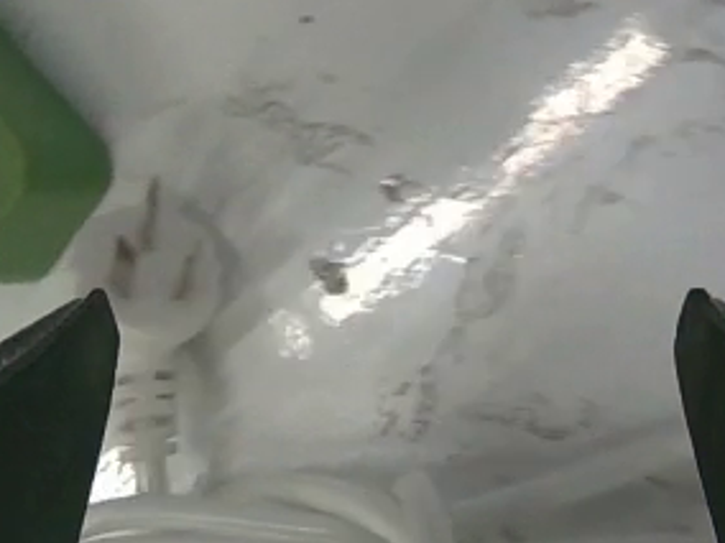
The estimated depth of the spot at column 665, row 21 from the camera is 0.193 m.
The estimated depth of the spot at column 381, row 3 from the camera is 0.219 m.
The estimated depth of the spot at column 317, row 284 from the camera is 0.229 m.
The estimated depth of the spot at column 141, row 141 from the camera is 0.248 m.
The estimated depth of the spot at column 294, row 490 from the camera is 0.224 m.
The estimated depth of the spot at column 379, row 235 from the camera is 0.222 m.
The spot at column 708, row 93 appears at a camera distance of 0.191 m.
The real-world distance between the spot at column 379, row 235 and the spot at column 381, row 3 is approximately 0.052 m.
